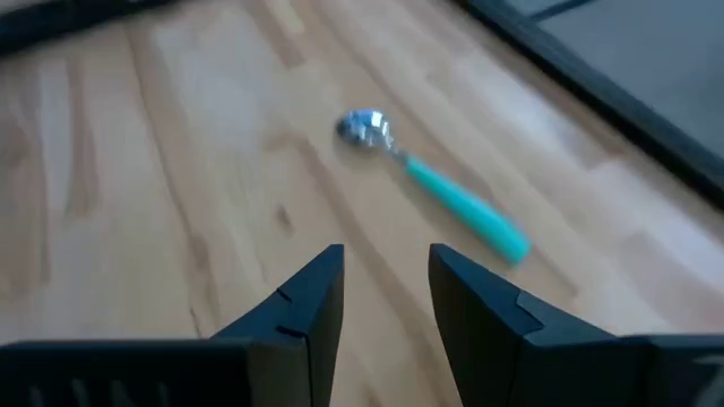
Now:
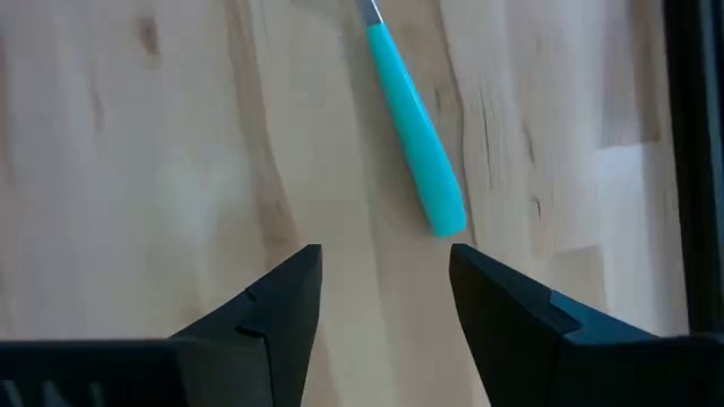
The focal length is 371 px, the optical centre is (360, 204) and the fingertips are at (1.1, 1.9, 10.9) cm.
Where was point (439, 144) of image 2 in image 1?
[482, 204]
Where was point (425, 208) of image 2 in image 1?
[494, 247]
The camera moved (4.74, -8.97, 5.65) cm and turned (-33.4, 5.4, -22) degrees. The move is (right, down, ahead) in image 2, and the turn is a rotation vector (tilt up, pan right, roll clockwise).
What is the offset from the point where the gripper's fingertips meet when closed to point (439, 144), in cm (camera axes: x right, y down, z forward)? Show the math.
Match in image 1: (482, 204)
Lens distortion: small
With the camera's turn undone = (482, 204) rotated by (33.4, -5.4, 22) degrees = (494, 19)
Disparity in y = 19 - 144 = -125 px
Pixels from centre = 19 - 204 = -185 px
Depth = (focal length * move down - pixels from centre * move ahead) / disparity = (371 * (-8.97) - (-185) * 5.65) / (-125) = (-3327.87 - (-1045.25)) / (-125) = -2282.62 / (-125) = 18.3 cm
Right of the camera = (x - centre x) * depth / focal length = (439 - 360) * 18.3 / 371 = 3.9 cm
Down from the camera = (y - centre y) * depth / focal length = (144 - 204) * 18.3 / 371 = -3.0 cm
Offset = (right, down, depth) - fingertips = (3.9, -3.0, 18.3) - (1.1, 1.9, 10.9) = (2.8, -4.9, 7.4) cm
Between the fingers? no
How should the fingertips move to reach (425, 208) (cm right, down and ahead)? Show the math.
Match in image 1: (494, 247)
Lens distortion: small
With the camera's turn undone = (494, 247) rotated by (33.4, -5.4, 22) degrees = (480, 71)
Disparity in y = 71 - 208 = -137 px
Pixels from centre = 71 - 204 = -133 px
Depth = (focal length * move down - pixels from centre * move ahead) / disparity = (371 * (-8.97) - (-133) * 5.65) / (-137) = (-3327.87 - (-751.45)) / (-137) = -2576.42 / (-137) = 18.8 cm
Right of the camera = (x - centre x) * depth / focal length = (425 - 360) * 18.8 / 371 = 3.3 cm
Down from the camera = (y - centre y) * depth / focal length = (208 - 204) * 18.8 / 371 = 0.2 cm
Offset = (right, down, depth) - fingertips = (3.3, 0.2, 18.8) - (1.1, 1.9, 10.9) = (2.2, -1.7, 7.9) cm
Between the fingers? no
